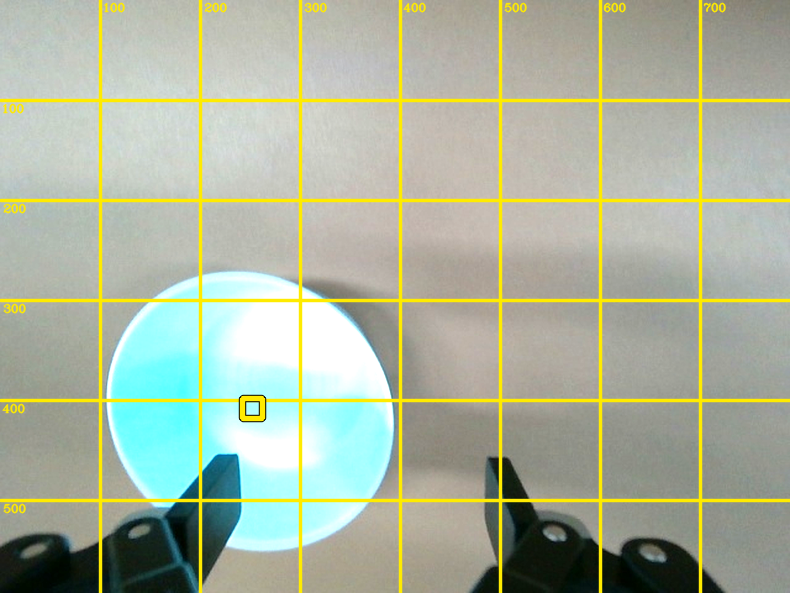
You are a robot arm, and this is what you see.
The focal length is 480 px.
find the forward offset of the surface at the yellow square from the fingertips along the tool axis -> approx. 0.074 m
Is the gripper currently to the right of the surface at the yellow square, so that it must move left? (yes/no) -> yes
